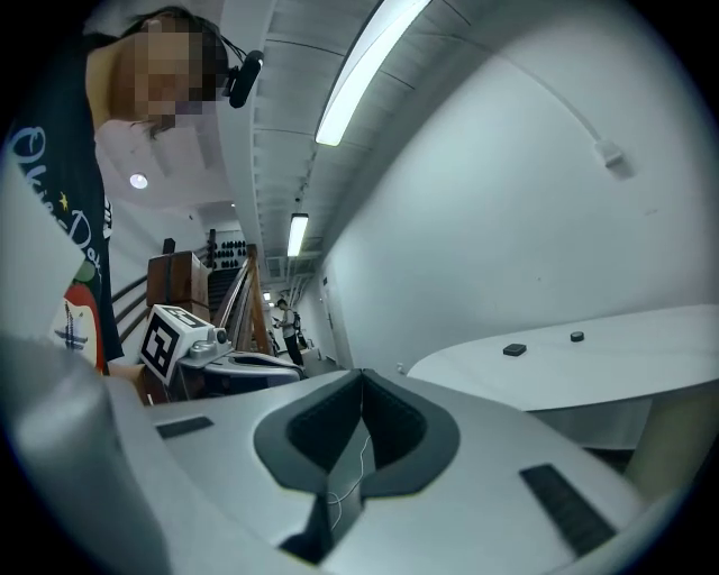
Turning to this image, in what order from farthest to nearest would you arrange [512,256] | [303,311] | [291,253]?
[303,311] → [291,253] → [512,256]

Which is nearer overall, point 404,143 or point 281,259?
point 404,143

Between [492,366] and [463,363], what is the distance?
0.393 ft

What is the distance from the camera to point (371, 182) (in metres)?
1.633

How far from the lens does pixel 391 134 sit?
4.035ft

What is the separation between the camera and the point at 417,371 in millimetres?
618

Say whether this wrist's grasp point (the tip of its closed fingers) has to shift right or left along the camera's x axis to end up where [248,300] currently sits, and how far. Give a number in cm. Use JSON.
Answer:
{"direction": "left", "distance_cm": 136.2}

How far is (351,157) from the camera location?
1.607 m

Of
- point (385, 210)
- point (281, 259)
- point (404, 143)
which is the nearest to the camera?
point (404, 143)

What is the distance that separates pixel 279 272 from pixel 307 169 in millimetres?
3067

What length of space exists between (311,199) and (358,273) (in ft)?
3.985

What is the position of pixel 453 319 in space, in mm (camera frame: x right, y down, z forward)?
(575, 220, 1015)

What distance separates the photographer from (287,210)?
7.447ft

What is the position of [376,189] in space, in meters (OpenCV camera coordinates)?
(0.127, -0.958, 1.560)

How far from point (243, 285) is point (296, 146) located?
62.92 inches

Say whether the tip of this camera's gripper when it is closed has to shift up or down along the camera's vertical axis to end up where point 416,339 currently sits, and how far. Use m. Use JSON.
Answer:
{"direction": "down", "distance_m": 0.401}

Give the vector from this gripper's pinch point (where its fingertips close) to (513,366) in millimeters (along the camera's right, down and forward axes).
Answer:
(469, 198, 287)

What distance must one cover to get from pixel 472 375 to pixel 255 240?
9.882 ft

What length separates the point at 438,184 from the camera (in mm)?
961

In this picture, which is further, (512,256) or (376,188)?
(376,188)

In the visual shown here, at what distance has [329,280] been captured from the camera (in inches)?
129.72

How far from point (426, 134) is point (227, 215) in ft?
19.514

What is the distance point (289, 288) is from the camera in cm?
456.3

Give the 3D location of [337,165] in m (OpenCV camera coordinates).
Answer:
(-0.298, -1.350, 1.675)

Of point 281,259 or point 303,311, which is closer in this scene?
point 281,259

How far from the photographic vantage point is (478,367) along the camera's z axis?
1.586 feet

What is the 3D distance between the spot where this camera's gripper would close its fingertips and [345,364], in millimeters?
3435
